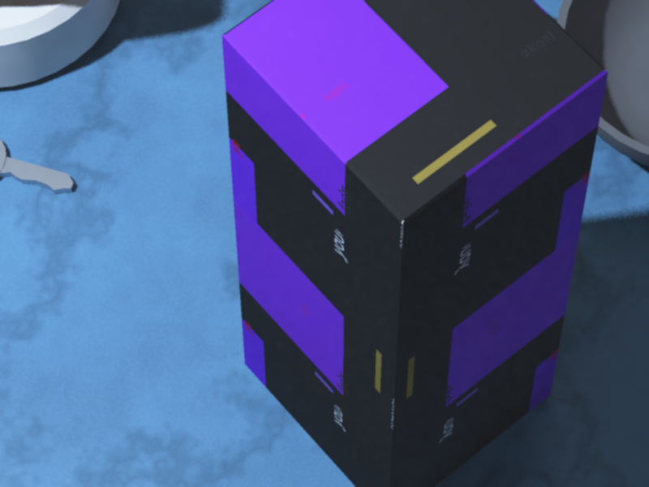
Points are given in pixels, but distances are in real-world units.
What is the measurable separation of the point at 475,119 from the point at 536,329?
14.2 cm

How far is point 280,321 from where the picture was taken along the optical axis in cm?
81.3

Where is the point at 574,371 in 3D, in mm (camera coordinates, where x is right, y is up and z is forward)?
(83, -42, 877)

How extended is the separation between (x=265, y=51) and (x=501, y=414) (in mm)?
203

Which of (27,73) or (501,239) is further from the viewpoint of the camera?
(27,73)

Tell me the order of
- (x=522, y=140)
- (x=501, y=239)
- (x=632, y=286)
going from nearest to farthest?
(x=522, y=140), (x=501, y=239), (x=632, y=286)

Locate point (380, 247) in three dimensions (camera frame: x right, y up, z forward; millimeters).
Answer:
(15, -1, 695)

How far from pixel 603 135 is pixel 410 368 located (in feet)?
0.540

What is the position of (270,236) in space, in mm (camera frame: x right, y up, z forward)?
(-16, 2, 768)

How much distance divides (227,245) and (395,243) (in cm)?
22.2

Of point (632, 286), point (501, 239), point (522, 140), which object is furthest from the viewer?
point (632, 286)

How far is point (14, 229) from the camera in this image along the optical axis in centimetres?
90.2

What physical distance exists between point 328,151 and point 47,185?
244 mm

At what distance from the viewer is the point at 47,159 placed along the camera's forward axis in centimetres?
91.4

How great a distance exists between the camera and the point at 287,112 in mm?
690

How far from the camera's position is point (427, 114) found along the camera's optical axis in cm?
68.3

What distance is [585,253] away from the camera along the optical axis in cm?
89.7

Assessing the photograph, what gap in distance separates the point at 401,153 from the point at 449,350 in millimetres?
105

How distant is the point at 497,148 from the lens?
2.227 ft

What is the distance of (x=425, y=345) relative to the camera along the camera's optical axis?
749 mm

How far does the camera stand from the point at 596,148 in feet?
3.005

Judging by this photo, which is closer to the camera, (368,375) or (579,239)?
(368,375)

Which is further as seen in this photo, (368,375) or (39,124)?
(39,124)
